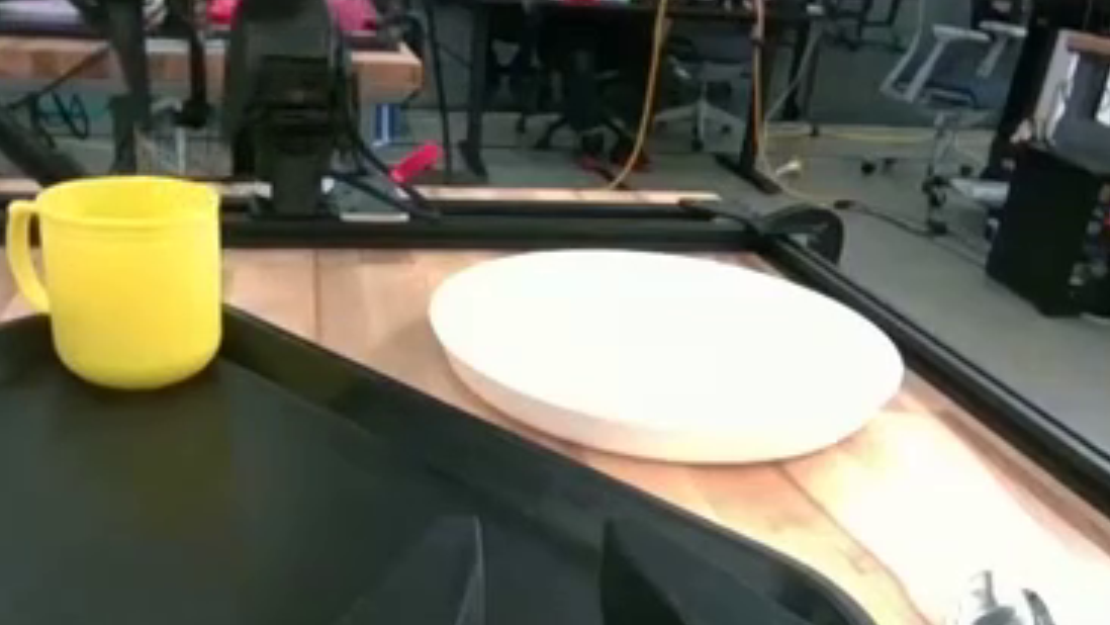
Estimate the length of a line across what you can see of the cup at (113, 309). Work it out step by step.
Physical size ~ 10.9 cm
Opposite edges: (113, 177), (113, 386)
Size in the image = 386 - 177 = 209 px
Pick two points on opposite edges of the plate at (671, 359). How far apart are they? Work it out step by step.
Physical size ~ 24.9 cm
Opposite edges: (434, 332), (898, 383)
Size in the image = sqrt((898 - 434)**2 + (383 - 332)**2) = 467 px
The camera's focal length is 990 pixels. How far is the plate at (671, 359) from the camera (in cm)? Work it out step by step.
Distance from the camera = focal length * physical size / size in the image = 990 * 24.9 / 467 = 52.8 cm
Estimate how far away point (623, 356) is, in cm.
57.5
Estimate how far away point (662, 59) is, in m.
3.654
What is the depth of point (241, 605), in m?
0.358
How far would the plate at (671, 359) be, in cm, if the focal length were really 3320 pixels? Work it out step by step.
Distance from the camera = focal length * physical size / size in the image = 3320 * 24.9 / 467 = 177.0 cm
